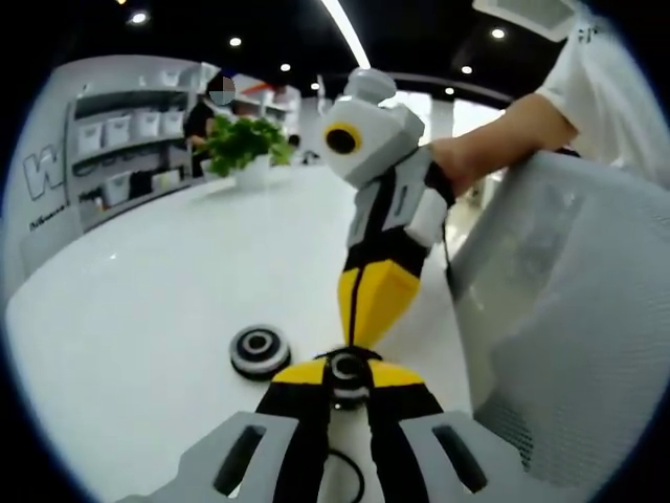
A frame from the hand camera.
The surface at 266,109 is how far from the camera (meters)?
roughly 3.04m
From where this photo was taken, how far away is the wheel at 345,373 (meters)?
roughly 0.12m
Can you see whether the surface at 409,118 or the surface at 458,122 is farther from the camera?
the surface at 458,122
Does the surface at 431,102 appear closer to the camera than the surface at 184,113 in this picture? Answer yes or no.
no
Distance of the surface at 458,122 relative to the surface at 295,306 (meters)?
roughly 5.64m
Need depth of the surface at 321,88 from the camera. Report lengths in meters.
roughly 1.70m
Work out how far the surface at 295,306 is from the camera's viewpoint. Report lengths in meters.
roughly 0.20m
